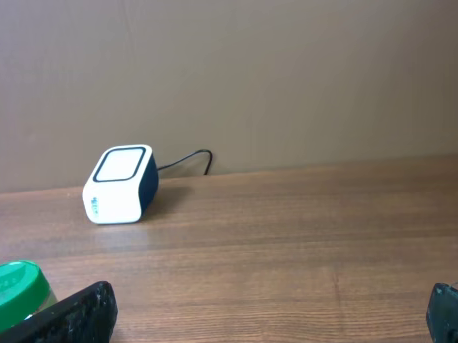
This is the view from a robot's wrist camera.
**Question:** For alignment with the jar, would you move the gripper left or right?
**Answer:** Looks like left.

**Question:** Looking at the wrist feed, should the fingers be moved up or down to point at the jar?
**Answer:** Needs to go down.

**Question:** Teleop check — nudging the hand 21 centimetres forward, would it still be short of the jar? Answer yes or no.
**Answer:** No.

